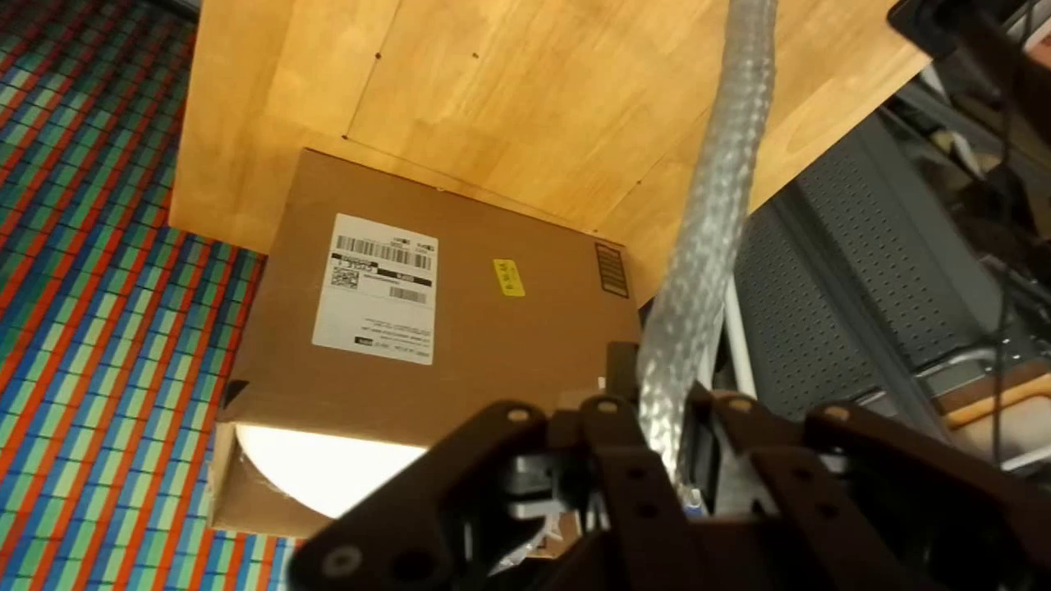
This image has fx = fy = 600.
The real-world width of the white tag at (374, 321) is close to 10.1 cm.
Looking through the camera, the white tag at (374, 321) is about 53.1 cm away.
